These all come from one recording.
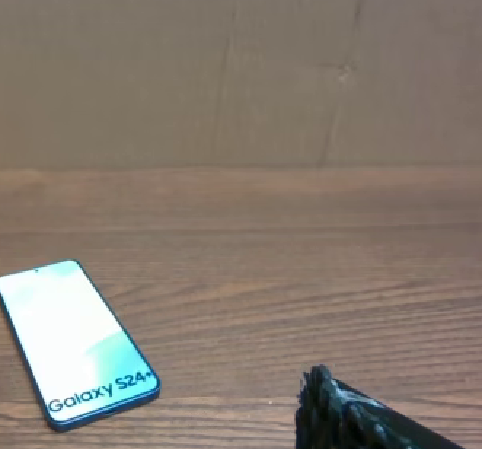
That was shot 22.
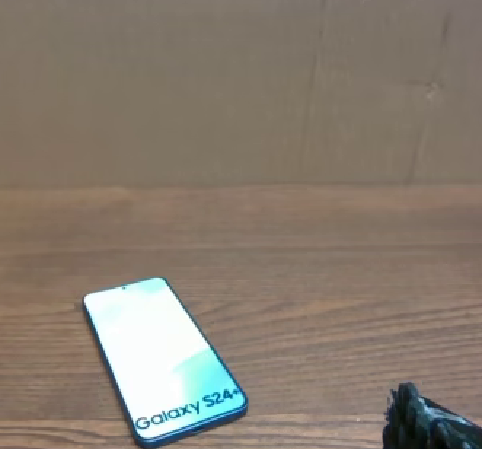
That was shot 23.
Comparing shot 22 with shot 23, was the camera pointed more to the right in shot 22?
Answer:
Yes.
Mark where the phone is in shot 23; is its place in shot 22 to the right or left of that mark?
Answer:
Left.
